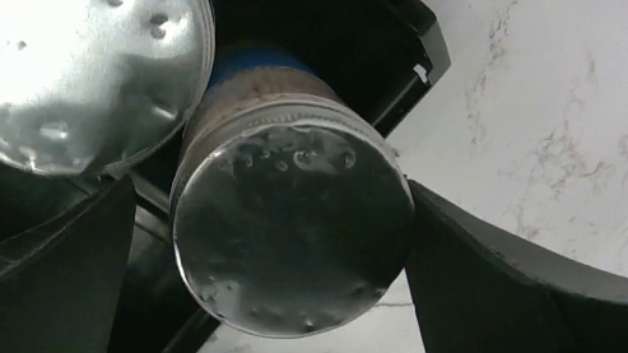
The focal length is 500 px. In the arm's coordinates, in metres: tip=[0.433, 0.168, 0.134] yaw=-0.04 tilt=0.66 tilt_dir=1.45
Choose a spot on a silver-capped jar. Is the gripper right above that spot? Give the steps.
Silver-capped jar: pixel (64, 17)
Where the gripper would land: (263, 193)
Gap right in the image ≈ -0.041 m
Gap up in the image ≈ 0.050 m
Image right, in the arm's axes = (cos(yaw), sin(yaw)) = (cos(-0.04), sin(-0.04)) = (0.999, -0.040)
Image up, in the arm's axes = (-sin(yaw), cos(yaw)) = (0.040, 0.999)
Move = gap right × image right + gap up × image up = -0.041 × (0.999, -0.040) + 0.050 × (0.040, 0.999) = (-0.039, 0.052) m
Target = tip + move = (0.433, 0.168) + (-0.039, 0.052) = (0.394, 0.220) m
Length of the move = √((-0.039)² + 0.052²) = 0.065 m
Lined up (within 0.02 m)? 0.065 ≥ 0.02, so no
